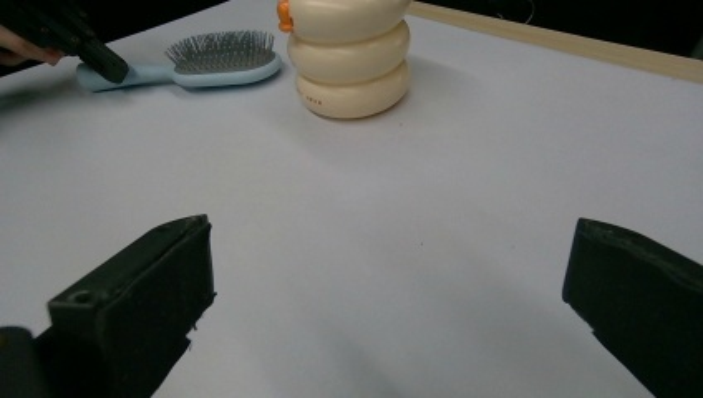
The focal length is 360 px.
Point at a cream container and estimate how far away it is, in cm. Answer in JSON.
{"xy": [350, 33], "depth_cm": 25.4}
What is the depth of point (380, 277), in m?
0.20
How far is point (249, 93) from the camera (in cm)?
36.5
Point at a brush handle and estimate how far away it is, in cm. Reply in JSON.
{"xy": [145, 73], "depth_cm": 39.5}
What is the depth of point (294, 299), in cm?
19.6
